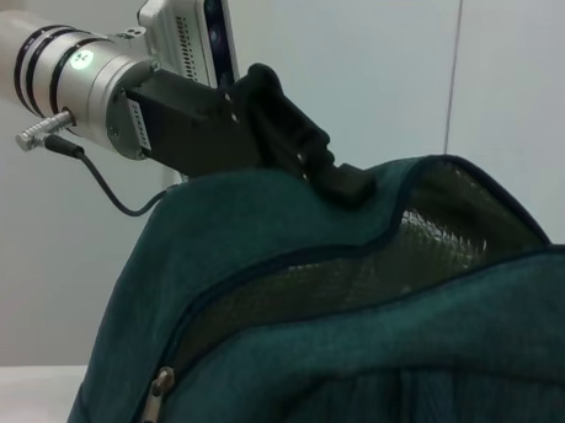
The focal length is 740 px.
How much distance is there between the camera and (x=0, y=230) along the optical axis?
51.86 inches

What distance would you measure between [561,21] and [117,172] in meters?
0.910

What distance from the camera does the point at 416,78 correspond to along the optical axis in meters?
0.705

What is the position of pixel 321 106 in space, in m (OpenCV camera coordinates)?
(0.045, -0.120, 0.854)

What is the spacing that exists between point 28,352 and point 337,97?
2.764ft

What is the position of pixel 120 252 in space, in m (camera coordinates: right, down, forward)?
(-0.302, 0.077, 1.386)

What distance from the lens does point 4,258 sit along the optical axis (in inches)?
52.23

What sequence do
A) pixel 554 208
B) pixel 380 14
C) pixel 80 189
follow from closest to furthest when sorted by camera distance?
pixel 554 208 → pixel 380 14 → pixel 80 189

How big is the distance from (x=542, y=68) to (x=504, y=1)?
0.249ft

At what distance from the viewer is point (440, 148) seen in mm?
669

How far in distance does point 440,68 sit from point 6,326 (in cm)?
98.3

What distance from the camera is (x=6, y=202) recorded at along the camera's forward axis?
131.3 centimetres

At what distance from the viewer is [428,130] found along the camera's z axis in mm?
683

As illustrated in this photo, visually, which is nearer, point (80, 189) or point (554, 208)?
point (554, 208)

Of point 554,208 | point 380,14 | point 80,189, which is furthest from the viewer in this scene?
point 80,189

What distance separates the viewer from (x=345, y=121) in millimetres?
807

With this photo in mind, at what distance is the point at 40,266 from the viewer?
4.419 feet

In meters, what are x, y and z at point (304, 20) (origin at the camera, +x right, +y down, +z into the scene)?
(0.027, -0.230, 0.904)

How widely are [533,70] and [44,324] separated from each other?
105.2 cm

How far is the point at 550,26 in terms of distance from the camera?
0.568 m

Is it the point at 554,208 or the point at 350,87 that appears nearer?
the point at 554,208

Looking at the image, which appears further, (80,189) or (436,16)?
(80,189)

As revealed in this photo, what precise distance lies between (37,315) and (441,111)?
3.102 feet
